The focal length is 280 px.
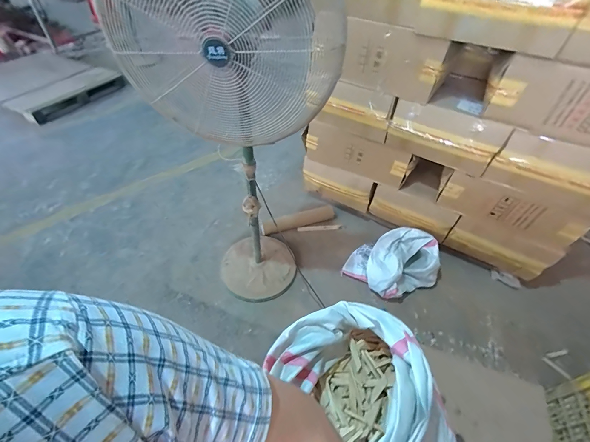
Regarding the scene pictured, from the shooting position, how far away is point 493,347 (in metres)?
1.319

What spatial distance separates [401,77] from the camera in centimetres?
119.2

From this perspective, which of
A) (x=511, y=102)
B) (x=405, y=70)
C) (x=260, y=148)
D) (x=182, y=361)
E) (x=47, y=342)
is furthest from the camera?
(x=260, y=148)

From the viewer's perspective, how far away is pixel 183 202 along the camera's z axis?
1932 millimetres

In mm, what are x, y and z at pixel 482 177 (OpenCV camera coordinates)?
(825, -192, 1243)

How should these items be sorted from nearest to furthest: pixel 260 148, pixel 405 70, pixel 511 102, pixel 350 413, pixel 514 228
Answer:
pixel 350 413, pixel 511 102, pixel 405 70, pixel 514 228, pixel 260 148

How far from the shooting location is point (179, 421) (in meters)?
0.181

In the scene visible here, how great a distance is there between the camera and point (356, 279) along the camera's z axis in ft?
5.041

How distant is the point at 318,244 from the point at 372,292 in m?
0.438

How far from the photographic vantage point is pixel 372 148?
1.475 m

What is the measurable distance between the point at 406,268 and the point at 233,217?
1082 mm

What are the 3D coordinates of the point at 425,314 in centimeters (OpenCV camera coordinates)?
(65.0, 46.9, 140.8)

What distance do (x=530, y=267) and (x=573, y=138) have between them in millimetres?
677

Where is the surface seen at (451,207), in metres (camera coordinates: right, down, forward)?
(0.787, -0.068, 1.421)

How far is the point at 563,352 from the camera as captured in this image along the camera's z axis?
1280 millimetres

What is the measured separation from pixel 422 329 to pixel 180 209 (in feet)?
5.186

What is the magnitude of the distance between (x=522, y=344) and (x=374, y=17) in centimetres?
158.3

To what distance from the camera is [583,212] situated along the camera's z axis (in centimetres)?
110.5

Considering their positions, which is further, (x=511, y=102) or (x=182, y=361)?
(x=511, y=102)

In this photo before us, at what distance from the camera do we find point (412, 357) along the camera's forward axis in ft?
1.867

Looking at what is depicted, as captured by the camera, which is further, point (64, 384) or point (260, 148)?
point (260, 148)

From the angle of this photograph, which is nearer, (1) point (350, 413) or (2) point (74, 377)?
(2) point (74, 377)

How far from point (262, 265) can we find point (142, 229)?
0.819 meters
